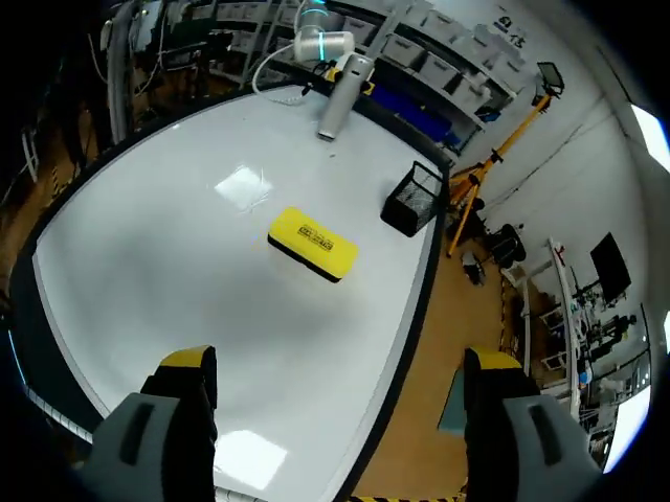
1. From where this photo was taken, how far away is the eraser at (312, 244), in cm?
26.1 cm
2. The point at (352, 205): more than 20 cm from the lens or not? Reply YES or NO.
YES
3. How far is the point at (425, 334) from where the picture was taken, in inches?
49.4 in
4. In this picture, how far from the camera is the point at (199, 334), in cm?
18.3 cm
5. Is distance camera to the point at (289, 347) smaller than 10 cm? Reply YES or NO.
NO
